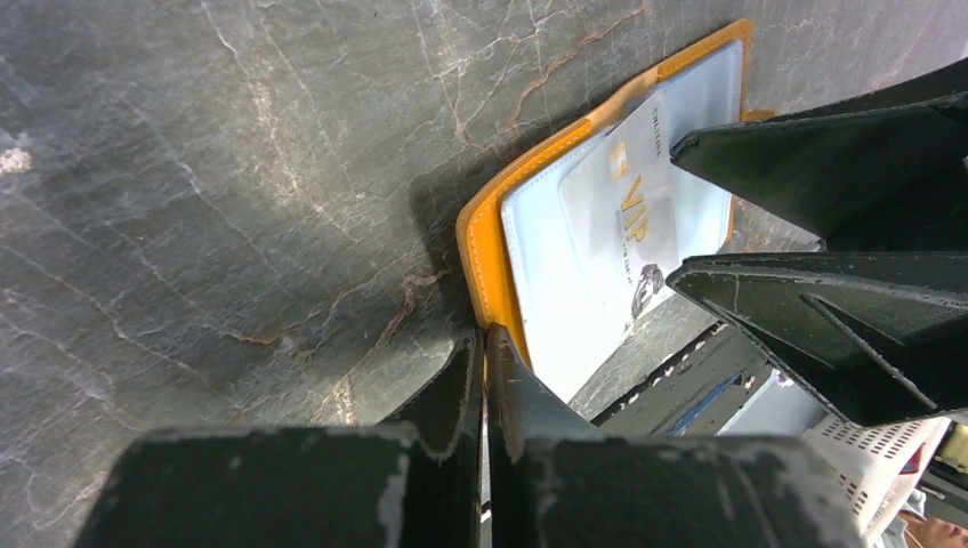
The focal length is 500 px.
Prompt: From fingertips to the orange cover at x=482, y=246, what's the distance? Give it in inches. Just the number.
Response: 1.2

